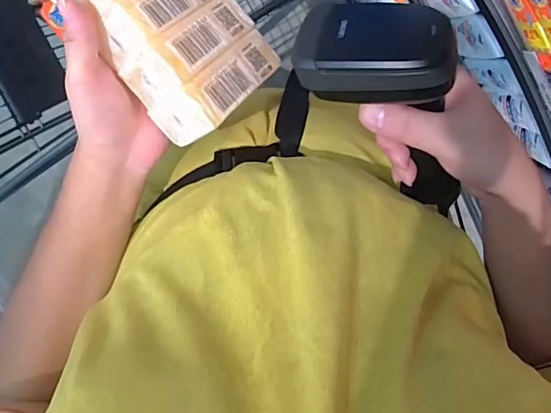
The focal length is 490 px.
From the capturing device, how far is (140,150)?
0.34 m

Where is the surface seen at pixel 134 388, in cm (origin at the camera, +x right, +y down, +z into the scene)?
(-6.7, 9.1, 22.2)

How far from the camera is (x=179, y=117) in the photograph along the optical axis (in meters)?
0.31

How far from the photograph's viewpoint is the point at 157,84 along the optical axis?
29.9 cm

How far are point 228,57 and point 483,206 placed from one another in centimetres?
20.9

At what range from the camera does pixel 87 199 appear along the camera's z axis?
32.5cm

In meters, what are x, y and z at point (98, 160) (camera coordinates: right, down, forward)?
(-0.122, -0.033, 0.319)

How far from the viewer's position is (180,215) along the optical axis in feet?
1.05

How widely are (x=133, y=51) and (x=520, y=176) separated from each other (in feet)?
0.86

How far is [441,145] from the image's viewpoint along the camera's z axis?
0.915 feet

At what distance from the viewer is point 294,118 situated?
391 mm

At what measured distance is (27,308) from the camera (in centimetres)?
32.5

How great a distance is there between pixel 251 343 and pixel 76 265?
0.537 feet

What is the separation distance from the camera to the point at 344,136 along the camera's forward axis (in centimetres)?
39.0

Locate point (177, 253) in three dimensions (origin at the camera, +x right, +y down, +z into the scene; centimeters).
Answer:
(-6.1, 2.9, 29.9)
